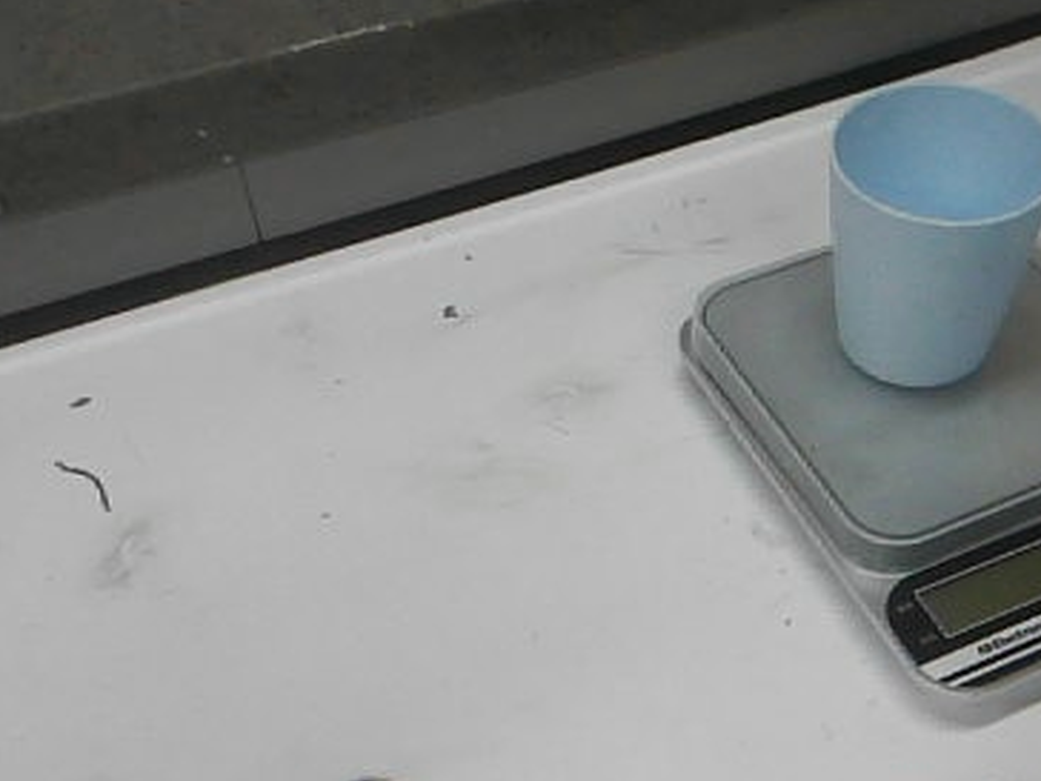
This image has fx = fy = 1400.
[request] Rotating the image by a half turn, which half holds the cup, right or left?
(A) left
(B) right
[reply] (A)
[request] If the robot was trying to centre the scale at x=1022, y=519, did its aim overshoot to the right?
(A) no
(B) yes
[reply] (A)
